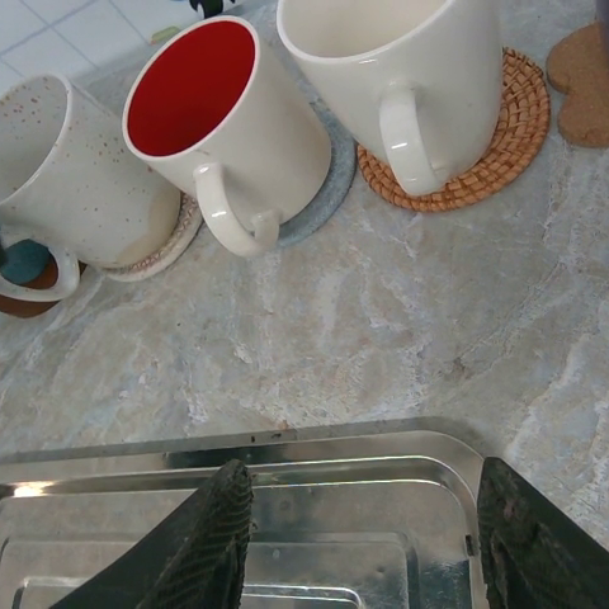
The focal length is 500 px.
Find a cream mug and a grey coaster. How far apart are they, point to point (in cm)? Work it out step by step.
Cream mug: pixel (406, 70), depth ~ 17.2 cm
Grey coaster: pixel (314, 216), depth ~ 28.6 cm
Gap in the image plane ~ 5.1 cm
Depth gap = 28.6 - 17.2 = 11.4 cm
Total distance = sqrt(gap in the image plane**2 + depth gap**2) = sqrt(5.1**2 + 11.4**2) = 12.5 cm
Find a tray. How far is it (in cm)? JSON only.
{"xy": [364, 519], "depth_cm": 22.2}
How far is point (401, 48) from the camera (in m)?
0.166
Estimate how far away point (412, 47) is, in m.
0.166
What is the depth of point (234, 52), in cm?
25.6
